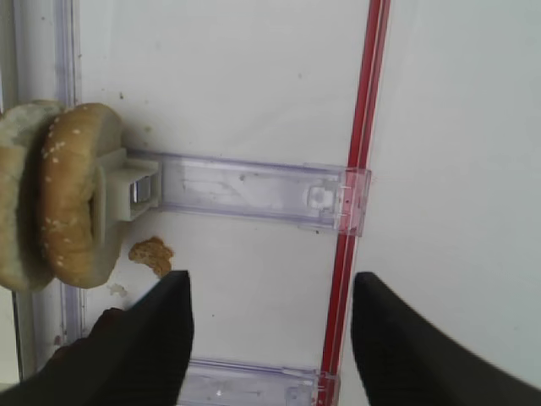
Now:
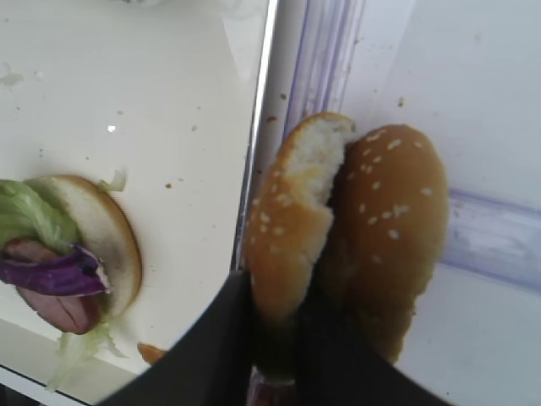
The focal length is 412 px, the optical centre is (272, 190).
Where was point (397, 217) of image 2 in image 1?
[58, 150]
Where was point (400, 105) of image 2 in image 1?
[121, 98]
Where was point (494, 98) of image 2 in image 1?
[179, 85]
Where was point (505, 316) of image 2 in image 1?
[232, 241]
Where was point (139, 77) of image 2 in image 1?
out of view
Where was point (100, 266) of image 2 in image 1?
out of view
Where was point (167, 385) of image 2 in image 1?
on the gripper
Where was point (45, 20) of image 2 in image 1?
out of view
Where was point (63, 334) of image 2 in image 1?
out of view
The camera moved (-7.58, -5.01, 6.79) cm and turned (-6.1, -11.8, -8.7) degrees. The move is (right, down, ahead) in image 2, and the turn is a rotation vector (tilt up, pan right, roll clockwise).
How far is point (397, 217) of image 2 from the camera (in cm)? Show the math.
In image 1: (58, 150)
Lens distortion: small
With the camera's turn undone = (58, 150) rotated by (6.1, 11.8, 8.7) degrees = (164, 86)
Parallax in x = 164 - 397 = -233 px
Pixels from centre = 164 - 272 = -108 px
Depth = (focal length * move right - pixels from centre * move ahead) / parallax = (412 * (-7.58) - (-108) * 6.79) / (-233) = (-3122.96 - (-733.32)) / (-233) = -2389.64 / (-233) = 10.3 cm
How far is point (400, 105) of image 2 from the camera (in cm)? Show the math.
In image 1: (121, 98)
Lens distortion: small
With the camera's turn undone = (121, 98) rotated by (6.1, 11.8, 8.7) degrees = (227, 41)
Parallax in x = 227 - 400 = -173 px
Pixels from centre = 227 - 272 = -45 px
Depth = (focal length * move right - pixels from centre * move ahead) / parallax = (412 * (-7.58) - (-45) * 6.79) / (-173) = (-3122.96 - (-305.55)) / (-173) = -2817.41 / (-173) = 16.3 cm
